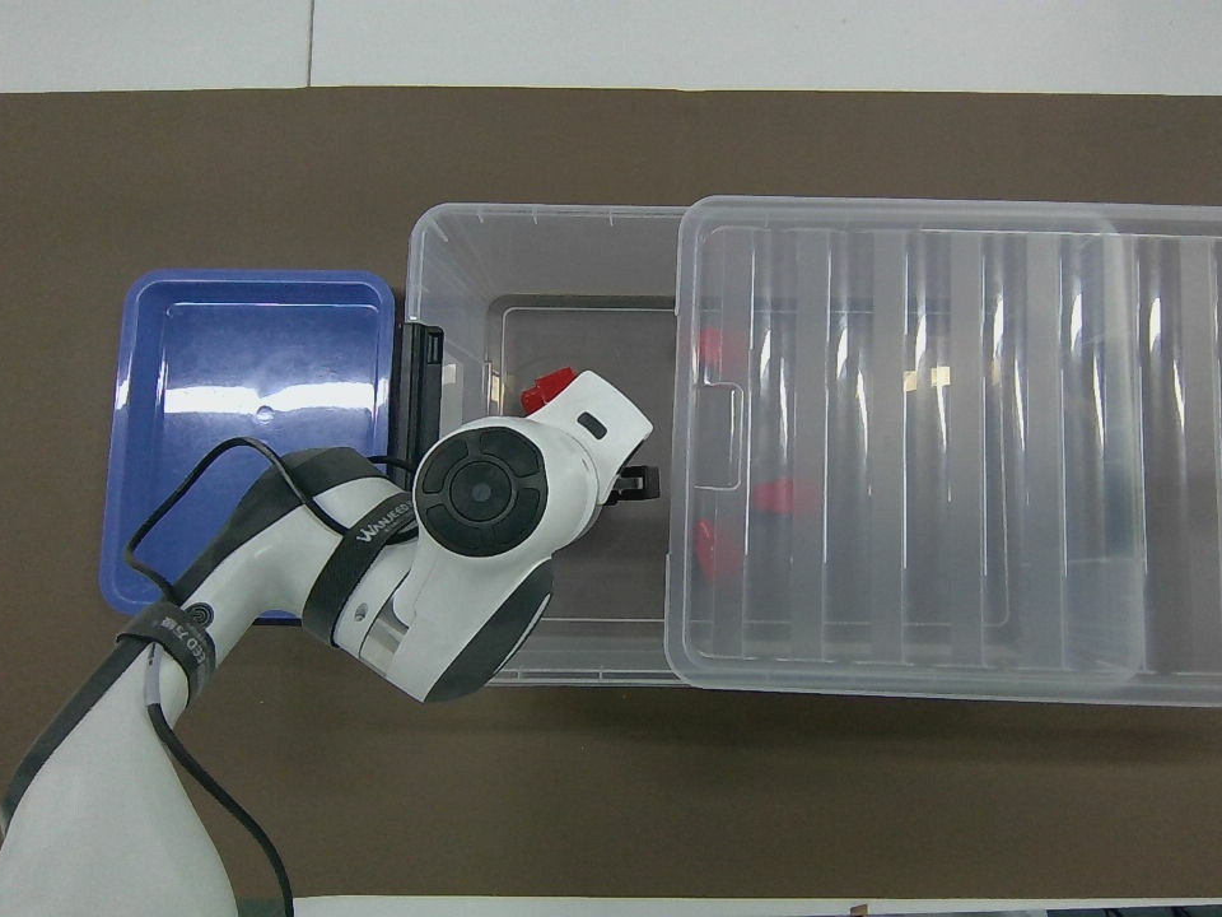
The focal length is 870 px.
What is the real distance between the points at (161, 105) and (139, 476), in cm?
39.2
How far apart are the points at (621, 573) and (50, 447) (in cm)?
57.9
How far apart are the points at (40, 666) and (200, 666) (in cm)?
54.1
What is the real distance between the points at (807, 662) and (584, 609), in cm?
25.8
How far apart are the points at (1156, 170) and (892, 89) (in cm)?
27.9
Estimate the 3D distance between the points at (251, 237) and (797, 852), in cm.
80.5
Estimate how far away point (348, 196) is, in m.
0.887
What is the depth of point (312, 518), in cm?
49.0
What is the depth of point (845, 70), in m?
0.906
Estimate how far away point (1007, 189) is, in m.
0.887
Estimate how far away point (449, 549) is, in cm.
45.4
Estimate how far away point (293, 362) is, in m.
0.864
